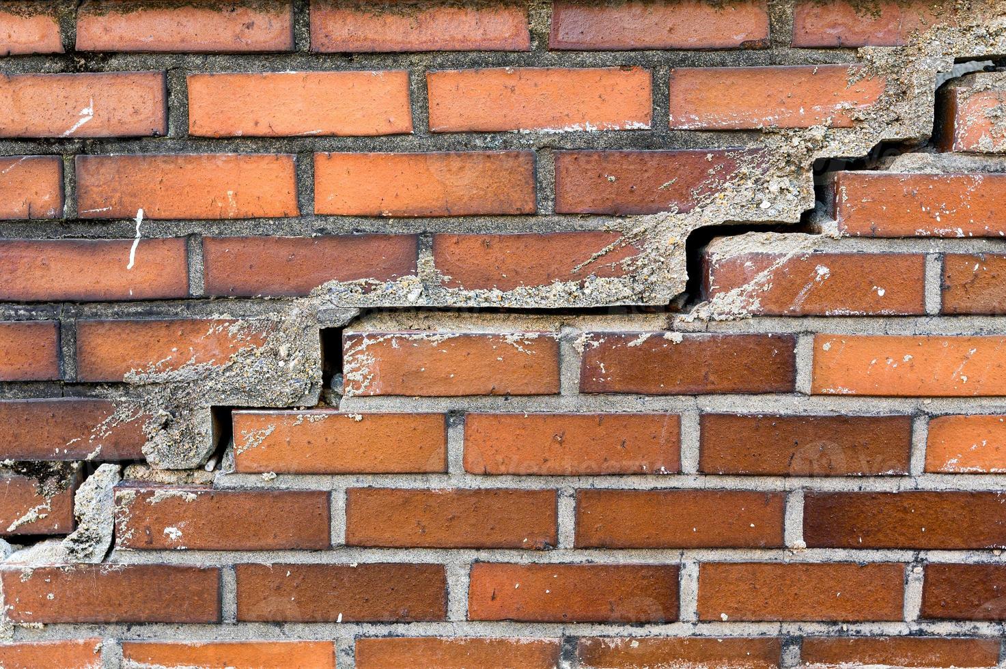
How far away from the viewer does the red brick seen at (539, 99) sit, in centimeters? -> 77.5 centimeters, roughly.
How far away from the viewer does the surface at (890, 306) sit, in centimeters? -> 78.1 centimeters, roughly.
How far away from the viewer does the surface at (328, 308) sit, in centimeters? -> 78.6 centimeters, roughly.
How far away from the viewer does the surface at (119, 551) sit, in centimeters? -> 80.1 centimeters, roughly.
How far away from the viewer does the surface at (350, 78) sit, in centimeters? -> 77.4 centimeters, roughly.
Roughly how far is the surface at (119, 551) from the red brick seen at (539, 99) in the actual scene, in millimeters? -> About 620 millimeters, straight-line.
